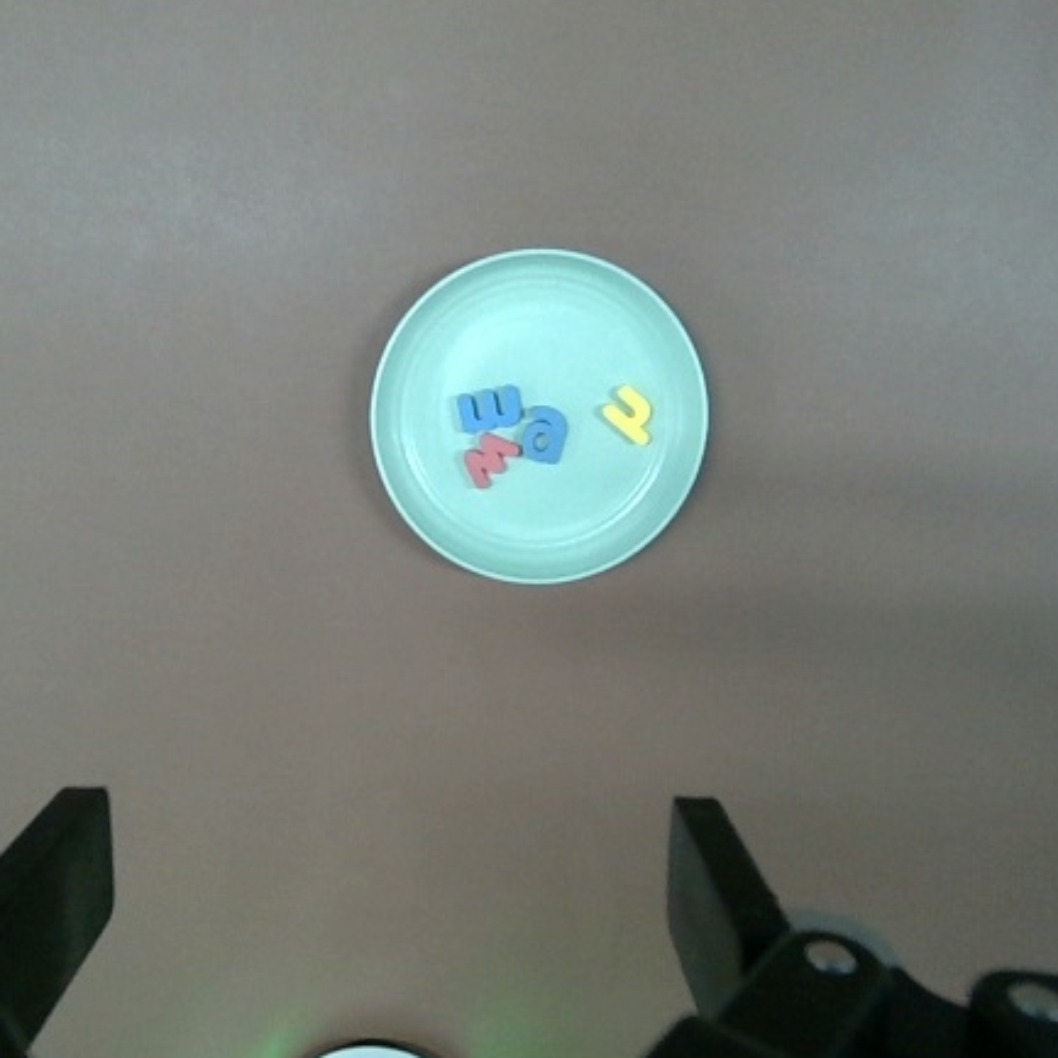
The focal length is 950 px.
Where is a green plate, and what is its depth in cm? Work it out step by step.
Location: (560, 326)
Endpoints: (372, 416), (707, 416)
Apparent span = 707 - 372 = 335 px
Actual span ≈ 19.8 cm
Distance = focal length · actual span / apparent span = 950 · 19.8 / 335 = 56.1 cm
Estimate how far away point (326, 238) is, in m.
0.570
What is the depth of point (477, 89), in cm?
55.3
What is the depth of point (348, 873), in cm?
64.3
